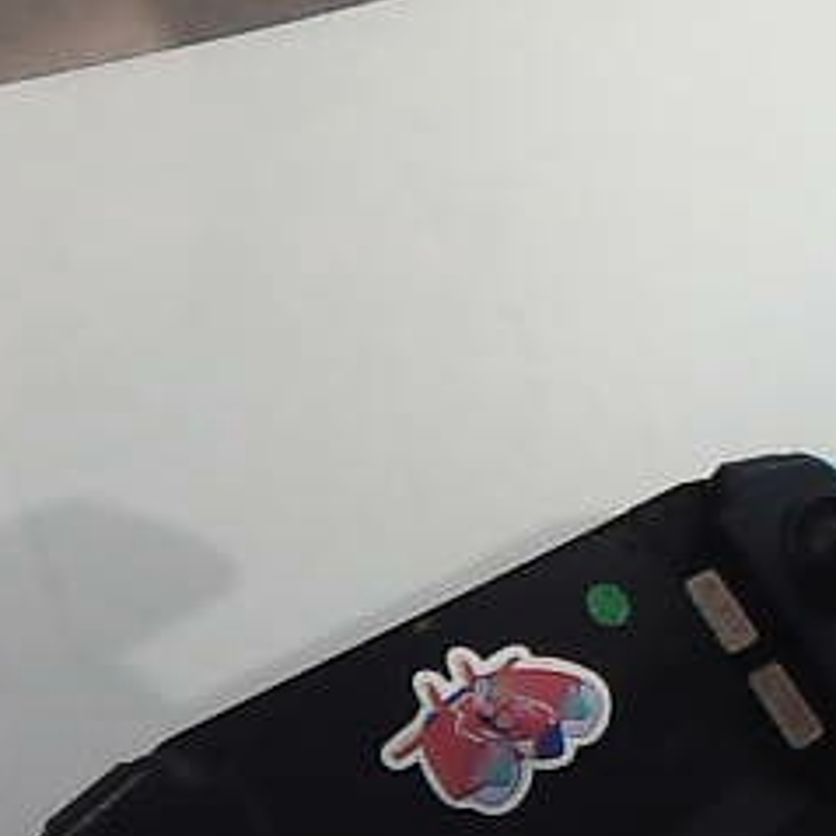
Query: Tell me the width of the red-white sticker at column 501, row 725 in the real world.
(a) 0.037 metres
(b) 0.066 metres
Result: (a) 0.037 metres
